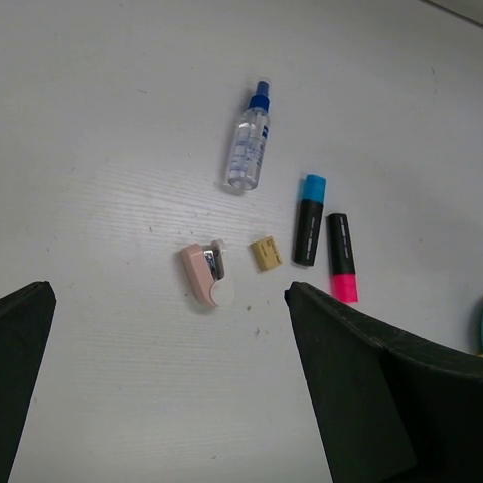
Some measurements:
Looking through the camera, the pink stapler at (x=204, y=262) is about 14.8 inches away.
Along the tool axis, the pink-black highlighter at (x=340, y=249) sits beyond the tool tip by 7.9 inches.
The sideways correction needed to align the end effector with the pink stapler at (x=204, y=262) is 1.0 inches to the right.
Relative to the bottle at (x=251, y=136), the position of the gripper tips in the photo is lower.
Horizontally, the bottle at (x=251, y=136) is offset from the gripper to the right.
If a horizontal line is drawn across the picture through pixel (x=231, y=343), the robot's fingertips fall above it.
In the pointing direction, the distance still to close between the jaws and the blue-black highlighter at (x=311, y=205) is 9.2 inches.
